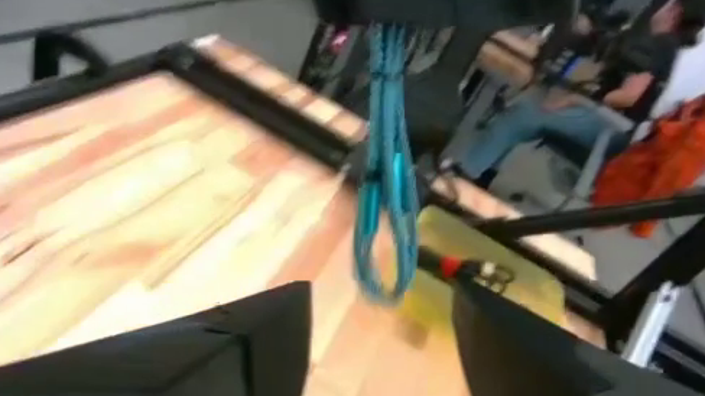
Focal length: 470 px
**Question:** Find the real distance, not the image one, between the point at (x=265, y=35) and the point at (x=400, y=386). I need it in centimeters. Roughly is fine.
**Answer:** They're about 328 centimeters apart.

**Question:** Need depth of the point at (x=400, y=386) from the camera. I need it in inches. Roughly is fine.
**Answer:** 17 inches or so.

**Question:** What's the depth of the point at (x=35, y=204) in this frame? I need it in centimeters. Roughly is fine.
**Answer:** The depth is 42 centimeters.

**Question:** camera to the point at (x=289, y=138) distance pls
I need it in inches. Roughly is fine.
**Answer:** Approximately 27 inches.

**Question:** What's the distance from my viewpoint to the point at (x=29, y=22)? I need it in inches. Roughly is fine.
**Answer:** Estimated at 88 inches.

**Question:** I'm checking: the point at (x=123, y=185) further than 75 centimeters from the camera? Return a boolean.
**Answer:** False

